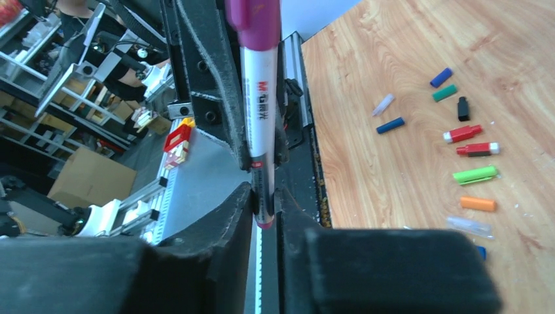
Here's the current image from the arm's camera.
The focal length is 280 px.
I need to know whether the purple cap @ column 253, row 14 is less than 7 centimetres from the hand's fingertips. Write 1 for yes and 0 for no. 0
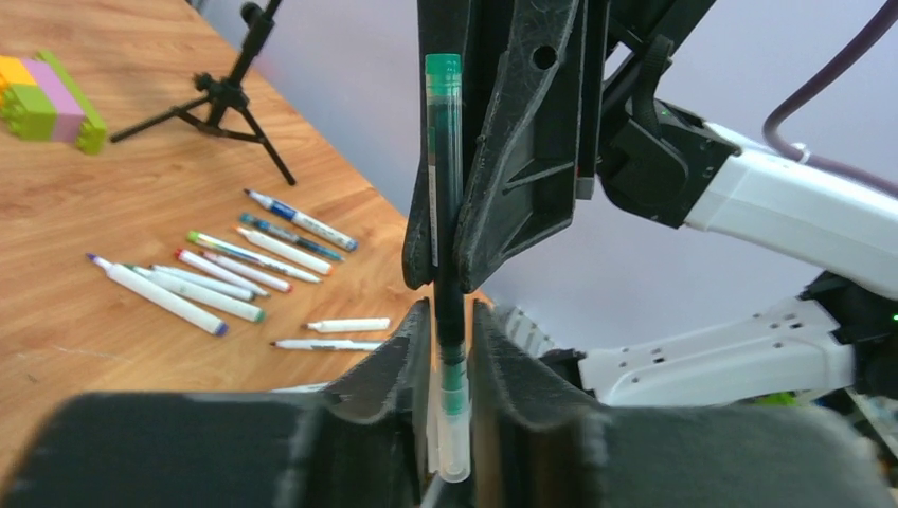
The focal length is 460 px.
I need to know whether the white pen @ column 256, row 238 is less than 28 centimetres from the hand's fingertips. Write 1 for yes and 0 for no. 0
